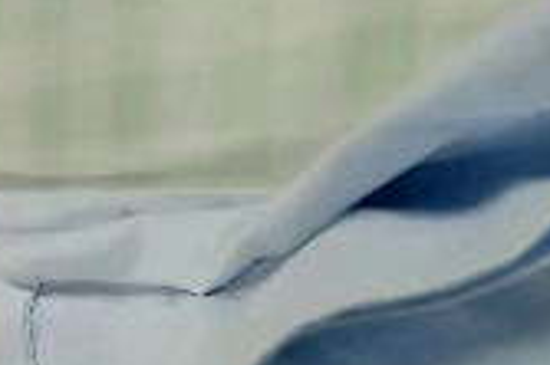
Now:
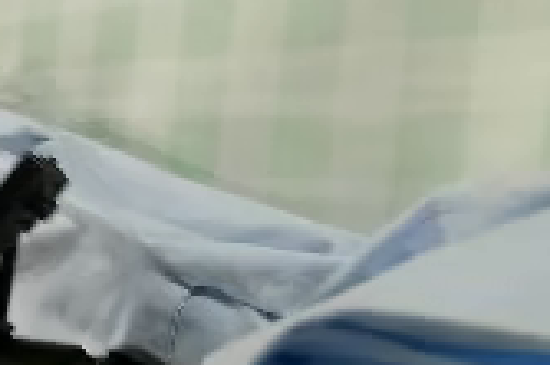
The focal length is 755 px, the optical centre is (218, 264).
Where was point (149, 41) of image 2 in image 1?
[83, 124]
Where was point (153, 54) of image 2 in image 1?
[87, 138]
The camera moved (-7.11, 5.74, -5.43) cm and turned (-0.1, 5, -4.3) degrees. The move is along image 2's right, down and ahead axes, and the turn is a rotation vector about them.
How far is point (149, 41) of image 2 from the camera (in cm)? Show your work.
Match in image 1: (83, 124)
Lens distortion: small
Without the rotation = (83, 124) rotated by (0.1, -5, 4.3) degrees = (25, 108)
Disparity in x = 25 - 149 = -124 px
Pixels from centre = 25 - 218 = -193 px
Depth = (focal length * move right - pixels from centre * move ahead) / disparity = (755 * (-7.11) - (-193) * (-5.43)) / (-124) = (-5368.05 - 1047.99) / (-124) = -6416.04 / (-124) = 51.7 cm
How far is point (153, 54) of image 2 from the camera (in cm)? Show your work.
Match in image 1: (87, 138)
Lens distortion: small
Without the rotation = (87, 138) rotated by (0.1, -5, 4.3) degrees = (28, 122)
Disparity in x = 28 - 153 = -125 px
Pixels from centre = 28 - 218 = -190 px
Depth = (focal length * move right - pixels from centre * move ahead) / disparity = (755 * (-7.11) - (-190) * (-5.43)) / (-125) = (-5368.05 - 1031.7) / (-125) = -6399.75 / (-125) = 51.2 cm
